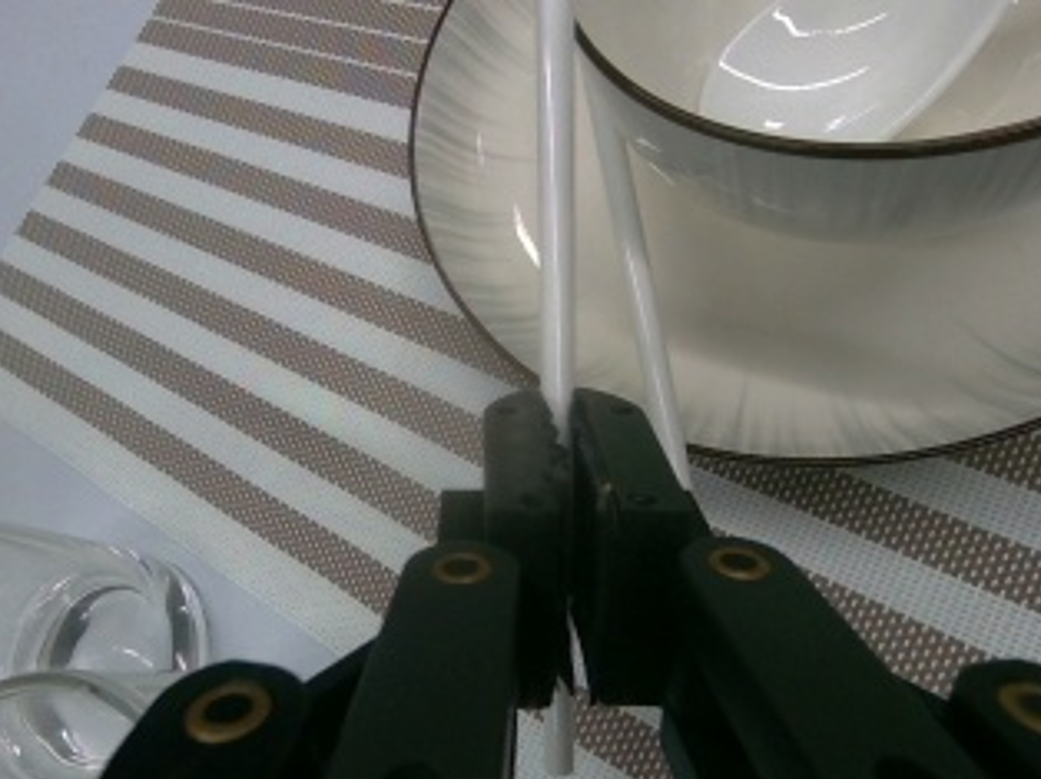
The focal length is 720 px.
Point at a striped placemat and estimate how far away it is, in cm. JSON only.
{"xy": [213, 333], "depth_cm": 22.9}
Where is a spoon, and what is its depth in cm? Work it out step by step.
Position in the image: (833, 67)
Edge pixels: (711, 71), (959, 71)
Size in pixels = 959 − 711 = 248 px
Real size ≈ 4.9 cm
Distance = focal length × real size / size in pixels = 720 × 4.9 / 248 = 14.2 cm
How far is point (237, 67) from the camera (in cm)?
26.2
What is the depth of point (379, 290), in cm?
21.2
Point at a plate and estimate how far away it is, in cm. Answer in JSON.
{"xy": [880, 349], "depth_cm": 15.4}
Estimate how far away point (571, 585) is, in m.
0.086
